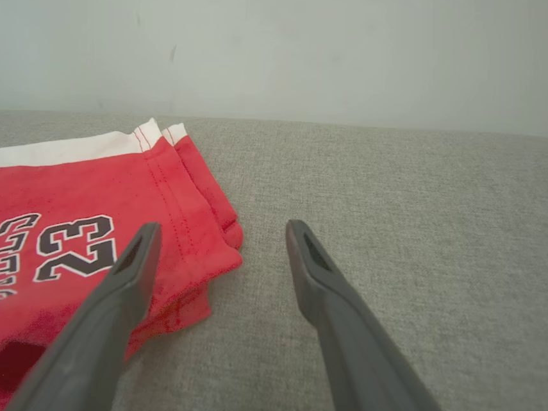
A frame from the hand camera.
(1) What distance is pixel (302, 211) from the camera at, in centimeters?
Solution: 17.2
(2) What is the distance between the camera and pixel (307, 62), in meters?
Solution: 0.346
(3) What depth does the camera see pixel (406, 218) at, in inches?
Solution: 6.7
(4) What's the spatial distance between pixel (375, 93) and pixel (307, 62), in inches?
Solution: 3.3
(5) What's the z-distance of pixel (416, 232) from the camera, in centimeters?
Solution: 16.3
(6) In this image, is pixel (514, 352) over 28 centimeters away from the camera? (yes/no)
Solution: no
